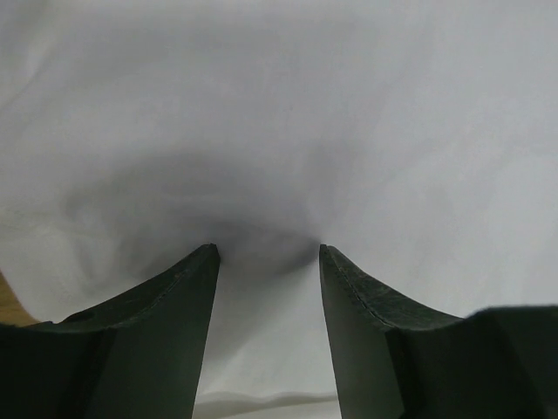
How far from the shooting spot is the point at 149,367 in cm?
7.2

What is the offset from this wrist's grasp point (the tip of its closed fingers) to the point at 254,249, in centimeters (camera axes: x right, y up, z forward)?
(-0.7, 0.0, 0.7)

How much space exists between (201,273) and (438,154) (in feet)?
0.400

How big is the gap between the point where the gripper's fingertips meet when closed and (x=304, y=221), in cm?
2.2

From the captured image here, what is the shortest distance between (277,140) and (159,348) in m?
0.092

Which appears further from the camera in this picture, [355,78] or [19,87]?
[355,78]

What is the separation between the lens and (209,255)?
132 millimetres

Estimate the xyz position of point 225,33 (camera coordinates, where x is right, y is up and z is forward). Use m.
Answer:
(-0.020, 0.065, 0.122)

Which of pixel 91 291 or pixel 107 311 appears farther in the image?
pixel 91 291

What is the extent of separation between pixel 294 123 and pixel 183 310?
0.084m

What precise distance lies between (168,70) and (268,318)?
0.120 m

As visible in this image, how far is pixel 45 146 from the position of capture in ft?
0.397

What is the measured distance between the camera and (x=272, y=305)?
0.170m

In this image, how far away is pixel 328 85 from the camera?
5.43 inches

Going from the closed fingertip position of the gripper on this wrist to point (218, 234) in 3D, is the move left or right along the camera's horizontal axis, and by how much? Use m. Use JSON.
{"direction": "left", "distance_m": 0.022}

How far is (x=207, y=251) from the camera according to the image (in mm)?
133

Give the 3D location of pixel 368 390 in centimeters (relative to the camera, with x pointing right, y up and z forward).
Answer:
(1.8, -3.6, 6.9)

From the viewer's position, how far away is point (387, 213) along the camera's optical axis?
16.7 cm

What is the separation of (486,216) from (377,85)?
3.90 inches

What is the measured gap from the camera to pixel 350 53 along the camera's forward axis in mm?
135

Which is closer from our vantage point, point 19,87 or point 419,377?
point 419,377

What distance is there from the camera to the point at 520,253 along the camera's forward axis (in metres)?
0.200

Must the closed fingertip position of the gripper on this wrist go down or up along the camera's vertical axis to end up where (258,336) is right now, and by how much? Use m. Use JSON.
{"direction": "down", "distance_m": 0.046}

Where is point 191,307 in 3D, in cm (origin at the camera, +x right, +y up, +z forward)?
(-2.8, -2.9, 10.5)

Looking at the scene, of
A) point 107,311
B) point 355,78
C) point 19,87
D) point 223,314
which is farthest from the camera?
point 223,314

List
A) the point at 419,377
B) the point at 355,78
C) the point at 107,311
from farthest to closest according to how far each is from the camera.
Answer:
the point at 355,78, the point at 107,311, the point at 419,377

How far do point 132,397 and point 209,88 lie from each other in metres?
0.103
